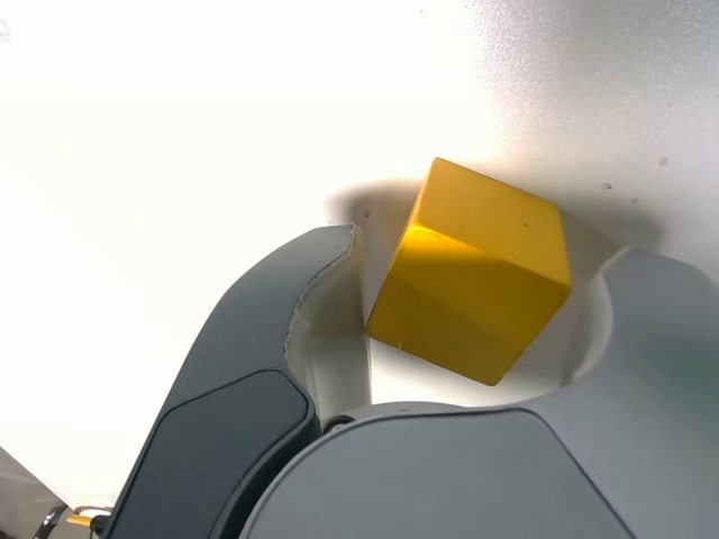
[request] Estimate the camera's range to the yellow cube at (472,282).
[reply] 101mm
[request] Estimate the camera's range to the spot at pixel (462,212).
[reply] 106mm
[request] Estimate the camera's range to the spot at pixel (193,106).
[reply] 140mm
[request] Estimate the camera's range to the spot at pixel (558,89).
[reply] 110mm
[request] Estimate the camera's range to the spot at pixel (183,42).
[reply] 129mm
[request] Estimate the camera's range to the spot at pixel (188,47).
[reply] 130mm
